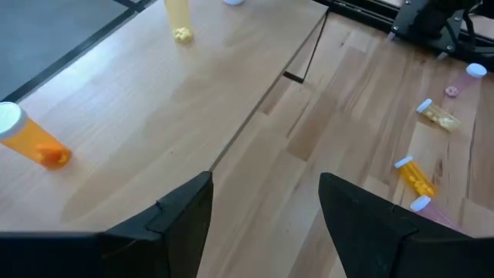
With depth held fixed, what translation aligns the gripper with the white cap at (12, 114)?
Left by 16.8 cm, up by 1.6 cm.
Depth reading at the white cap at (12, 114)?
Roughly 16.5 cm.
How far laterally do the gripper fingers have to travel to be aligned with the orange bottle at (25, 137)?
Left by 16.8 cm.
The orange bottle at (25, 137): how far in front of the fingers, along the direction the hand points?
Roughly 6.7 cm.
